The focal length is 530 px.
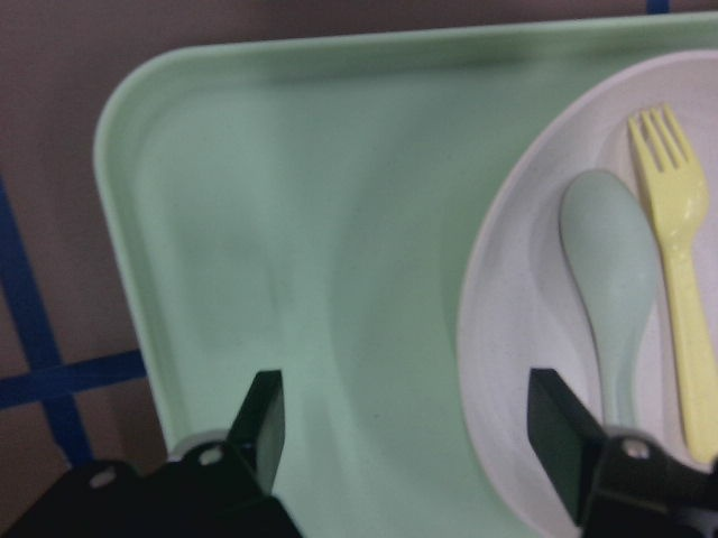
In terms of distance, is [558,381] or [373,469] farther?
[373,469]

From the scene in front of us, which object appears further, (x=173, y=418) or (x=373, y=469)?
(x=373, y=469)

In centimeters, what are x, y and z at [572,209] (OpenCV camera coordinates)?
(7.6, -2.2, 19.4)

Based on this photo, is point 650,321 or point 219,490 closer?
point 219,490

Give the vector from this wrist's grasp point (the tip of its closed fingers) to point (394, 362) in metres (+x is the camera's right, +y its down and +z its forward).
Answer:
(-0.002, -0.003, 0.037)

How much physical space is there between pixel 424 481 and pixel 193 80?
6.63 inches

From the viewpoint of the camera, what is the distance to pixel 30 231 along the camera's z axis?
0.164 m

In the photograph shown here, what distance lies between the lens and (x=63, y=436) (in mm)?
175

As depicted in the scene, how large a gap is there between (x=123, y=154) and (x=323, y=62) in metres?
0.070

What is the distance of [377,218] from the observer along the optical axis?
0.187 meters

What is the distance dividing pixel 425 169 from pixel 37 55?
0.419 ft

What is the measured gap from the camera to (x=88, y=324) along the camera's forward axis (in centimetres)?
17.2

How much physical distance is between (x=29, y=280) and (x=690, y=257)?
0.777ft

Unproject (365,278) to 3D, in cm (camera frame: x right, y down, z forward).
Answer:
(-0.1, 0.4, 19.0)

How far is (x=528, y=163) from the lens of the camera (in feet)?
0.592

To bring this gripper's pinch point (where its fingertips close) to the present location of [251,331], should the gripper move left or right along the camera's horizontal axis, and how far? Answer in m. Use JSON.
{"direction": "left", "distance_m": 0.052}

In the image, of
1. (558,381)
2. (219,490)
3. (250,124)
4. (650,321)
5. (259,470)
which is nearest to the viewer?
(219,490)

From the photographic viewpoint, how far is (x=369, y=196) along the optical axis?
0.608ft

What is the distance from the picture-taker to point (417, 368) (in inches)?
7.83

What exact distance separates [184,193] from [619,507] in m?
0.145

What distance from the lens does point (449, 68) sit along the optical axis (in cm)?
18.6

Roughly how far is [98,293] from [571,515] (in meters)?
0.152

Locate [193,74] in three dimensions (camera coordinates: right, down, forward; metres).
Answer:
(-0.055, -0.060, 0.164)

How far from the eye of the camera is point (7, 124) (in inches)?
6.21

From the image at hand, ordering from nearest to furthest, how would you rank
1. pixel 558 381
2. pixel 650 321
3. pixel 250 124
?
pixel 558 381 < pixel 250 124 < pixel 650 321

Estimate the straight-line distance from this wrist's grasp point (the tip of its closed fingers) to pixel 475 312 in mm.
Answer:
47

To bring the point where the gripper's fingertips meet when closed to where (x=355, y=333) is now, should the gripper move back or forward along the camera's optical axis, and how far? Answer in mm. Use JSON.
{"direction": "forward", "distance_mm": 32}
